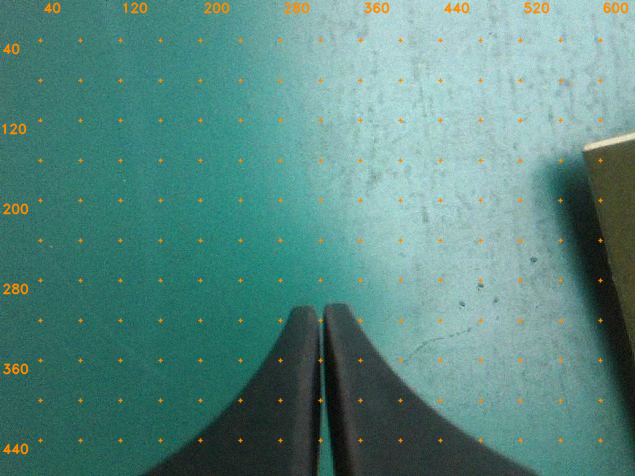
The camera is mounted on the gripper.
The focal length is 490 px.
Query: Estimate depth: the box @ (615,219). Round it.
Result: ~9 in.
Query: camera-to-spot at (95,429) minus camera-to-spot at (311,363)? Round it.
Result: ~7 in.
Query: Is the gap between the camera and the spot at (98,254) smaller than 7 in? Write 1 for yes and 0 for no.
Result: 0
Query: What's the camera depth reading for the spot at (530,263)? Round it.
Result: ~10 in.
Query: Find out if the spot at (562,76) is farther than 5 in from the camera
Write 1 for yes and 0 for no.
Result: 1
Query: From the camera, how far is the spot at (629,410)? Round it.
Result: ~10 in.
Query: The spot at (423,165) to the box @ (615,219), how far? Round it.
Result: ~4 in.
